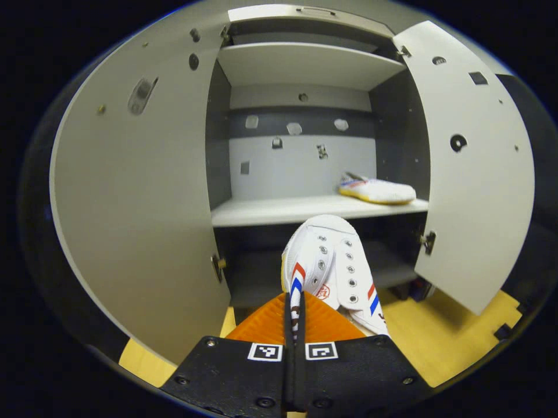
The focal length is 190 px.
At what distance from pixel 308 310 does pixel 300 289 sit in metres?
0.031

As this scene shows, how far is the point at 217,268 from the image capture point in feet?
1.112

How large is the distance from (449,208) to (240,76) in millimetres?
687

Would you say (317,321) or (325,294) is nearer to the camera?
(317,321)

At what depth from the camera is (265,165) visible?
54.3 cm

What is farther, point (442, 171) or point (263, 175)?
point (263, 175)

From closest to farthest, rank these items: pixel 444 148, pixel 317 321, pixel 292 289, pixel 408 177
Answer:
1. pixel 317 321
2. pixel 292 289
3. pixel 444 148
4. pixel 408 177

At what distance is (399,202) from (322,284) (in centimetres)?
27.0

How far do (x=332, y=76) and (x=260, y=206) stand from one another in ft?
1.602

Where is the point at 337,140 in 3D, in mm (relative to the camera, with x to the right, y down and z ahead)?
(186, -251, 539)

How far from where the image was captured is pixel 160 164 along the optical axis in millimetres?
176

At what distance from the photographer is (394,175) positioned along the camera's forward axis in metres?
0.480

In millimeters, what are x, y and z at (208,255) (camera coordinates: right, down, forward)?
(-128, 94, 311)

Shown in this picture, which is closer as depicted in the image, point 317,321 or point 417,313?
point 317,321

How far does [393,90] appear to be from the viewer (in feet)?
1.237

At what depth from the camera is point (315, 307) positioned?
106 mm

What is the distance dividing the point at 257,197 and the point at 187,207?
33.0 centimetres

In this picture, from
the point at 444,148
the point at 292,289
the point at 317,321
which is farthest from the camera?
the point at 444,148

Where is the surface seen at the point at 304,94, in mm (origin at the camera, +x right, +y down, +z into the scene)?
(72, -412, 482)

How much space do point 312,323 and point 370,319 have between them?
0.218 feet

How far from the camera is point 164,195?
19.0 centimetres

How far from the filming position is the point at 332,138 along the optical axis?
536 mm

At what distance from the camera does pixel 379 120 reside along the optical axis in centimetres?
49.3
